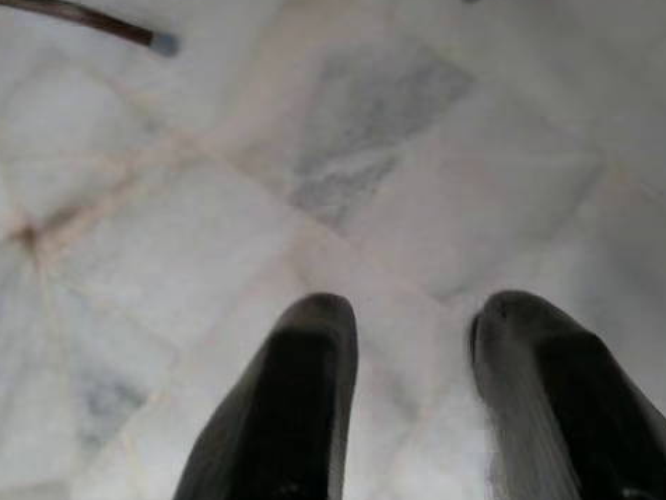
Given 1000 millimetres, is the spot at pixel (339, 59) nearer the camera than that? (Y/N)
Y.
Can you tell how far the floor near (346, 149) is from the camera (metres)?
0.705 metres.
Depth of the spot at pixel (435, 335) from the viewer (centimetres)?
66.5 centimetres.
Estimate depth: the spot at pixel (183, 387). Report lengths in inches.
28.3 inches.
